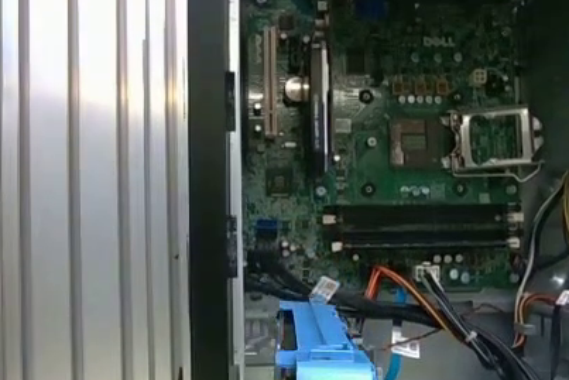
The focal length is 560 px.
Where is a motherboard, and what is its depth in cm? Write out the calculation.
Position in the image: (390, 140)
Opposite edges: (383, 263), (393, 10)
Apparent size = sqrt((393 - 383)**2 + (263 - 10)**2) = 253 px
Real size ~ 20.5 cm
Distance = focal length * real size / apparent size = 560 * 20.5 / 253 = 45.4 cm
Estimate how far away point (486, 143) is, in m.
0.451
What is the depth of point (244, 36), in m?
0.445
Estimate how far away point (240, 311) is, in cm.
29.2
